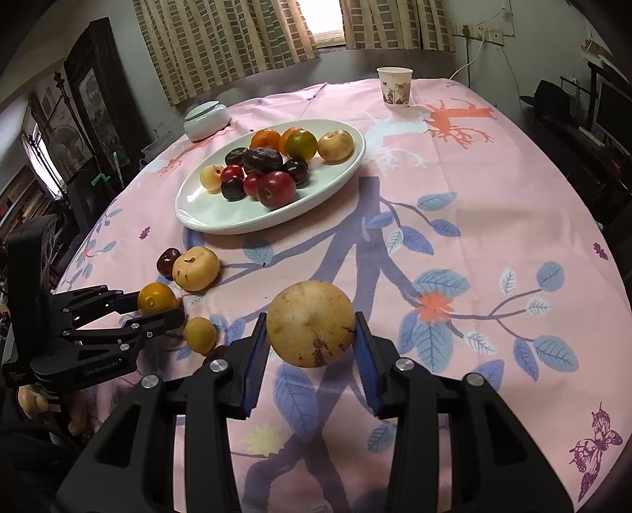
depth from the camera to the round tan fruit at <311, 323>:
10.0 cm
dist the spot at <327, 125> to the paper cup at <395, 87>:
19.3 cm
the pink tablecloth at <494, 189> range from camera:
19.2 cm
